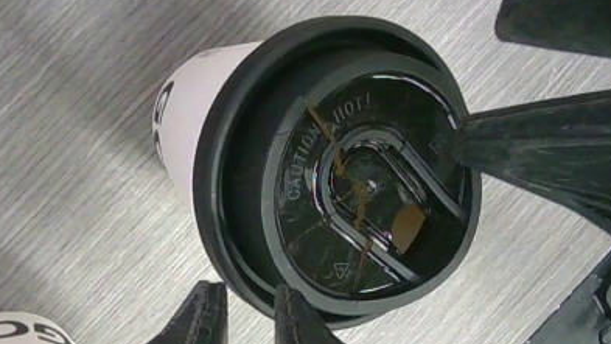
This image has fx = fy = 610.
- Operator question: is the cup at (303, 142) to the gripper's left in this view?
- no
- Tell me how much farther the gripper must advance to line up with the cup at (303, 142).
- About 0.028 metres.
